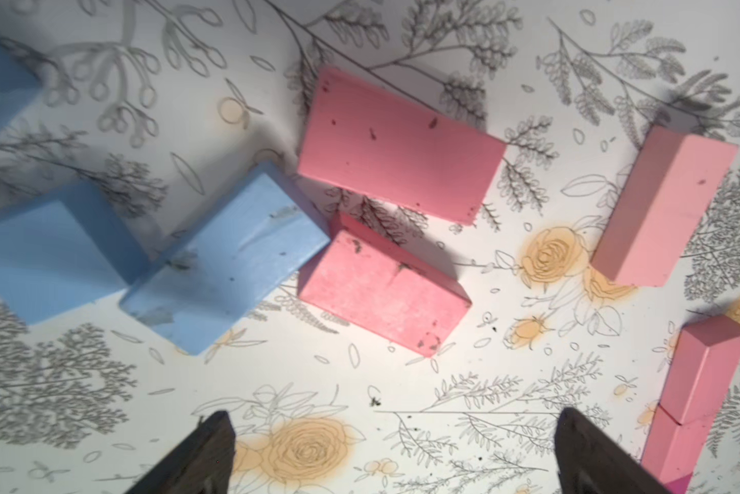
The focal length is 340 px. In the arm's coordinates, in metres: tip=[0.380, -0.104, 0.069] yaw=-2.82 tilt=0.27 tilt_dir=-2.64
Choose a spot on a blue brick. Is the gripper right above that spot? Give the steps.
Blue brick: at (260, 234)
Going straight down, the gripper lands at: (364, 333)
Error right in the picture ≈ -0.031 m
Error up in the picture ≈ 0.041 m
Picture right, in the arm's axes = (cos(yaw), sin(yaw)) = (cos(-2.82), sin(-2.82)) = (-0.949, -0.316)
Picture up, in the arm's axes = (-sin(yaw), cos(yaw)) = (0.316, -0.949)
Move = error right * picture right + error up * picture up = -0.031 * (-0.949, -0.316) + 0.041 * (0.316, -0.949) = (0.042, -0.029) m
Target = tip + move = (0.380, -0.104) + (0.042, -0.029) = (0.422, -0.133) m
Length of the move = sqrt(0.042^2 + (-0.029)^2) = 0.051 m
Lined up (within 0.02 m)? 0.051 >= 0.02, so no
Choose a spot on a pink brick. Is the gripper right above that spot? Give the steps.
Pink brick: at (366, 281)
Going straight down, the gripper lands at: (364, 333)
Error right in the picture ≈ 0.002 m
Error up in the picture ≈ 0.021 m
Picture right, in the arm's axes = (cos(yaw), sin(yaw)) = (cos(-2.82), sin(-2.82)) = (-0.949, -0.316)
Picture up, in the arm's axes = (-sin(yaw), cos(yaw)) = (0.316, -0.949)
Move = error right * picture right + error up * picture up = 0.002 * (-0.949, -0.316) + 0.021 * (0.316, -0.949) = (0.005, -0.021) m
Target = tip + move = (0.380, -0.104) + (0.005, -0.021) = (0.385, -0.125) m
Length of the move = sqrt(0.005^2 + (-0.021)^2) = 0.022 m
Lined up (within 0.02 m)? 0.022 >= 0.02, so no
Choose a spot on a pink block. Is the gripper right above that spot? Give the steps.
Pink block: at (383, 149)
Going straight down, the gripper lands at: (364, 333)
Error right in the picture ≈ 0.008 m
Error up in the picture ≈ 0.064 m
Picture right, in the arm's axes = (cos(yaw), sin(yaw)) = (cos(-2.82), sin(-2.82)) = (-0.949, -0.316)
Picture up, in the arm's axes = (-sin(yaw), cos(yaw)) = (0.316, -0.949)
Move = error right * picture right + error up * picture up = 0.008 * (-0.949, -0.316) + 0.064 * (0.316, -0.949) = (0.013, -0.063) m
Target = tip + move = (0.380, -0.104) + (0.013, -0.063) = (0.393, -0.167) m
Length of the move = sqrt(0.013^2 + (-0.063)^2) = 0.064 m
Lined up (within 0.02 m)? 0.064 >= 0.02, so no
